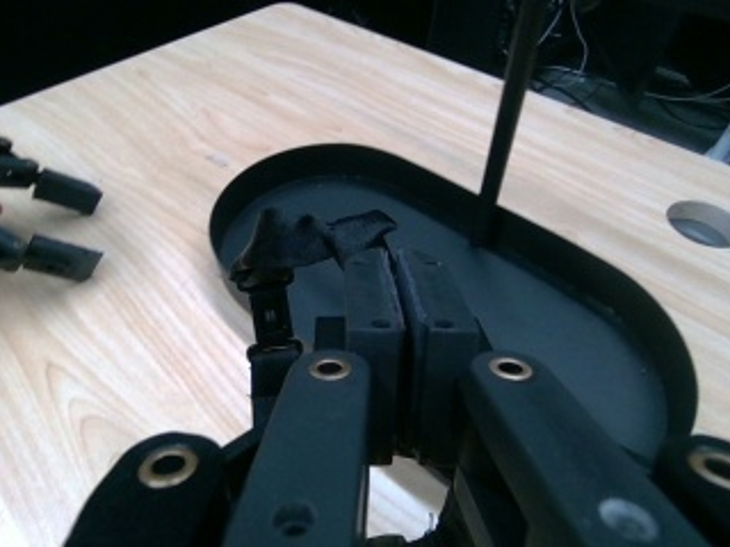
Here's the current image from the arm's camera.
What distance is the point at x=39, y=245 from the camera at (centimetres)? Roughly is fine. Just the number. 28
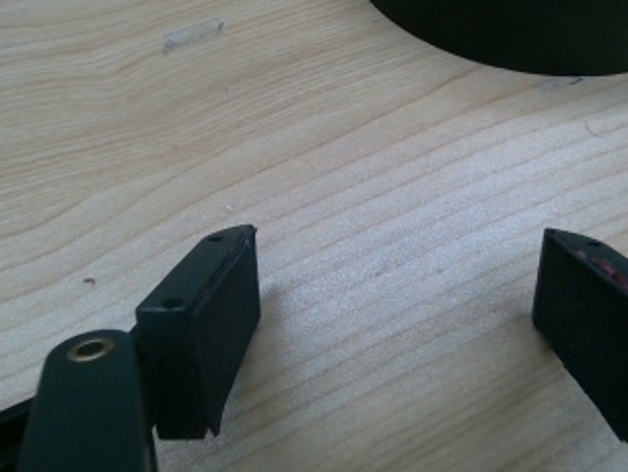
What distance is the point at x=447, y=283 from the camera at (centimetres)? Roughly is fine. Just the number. 11
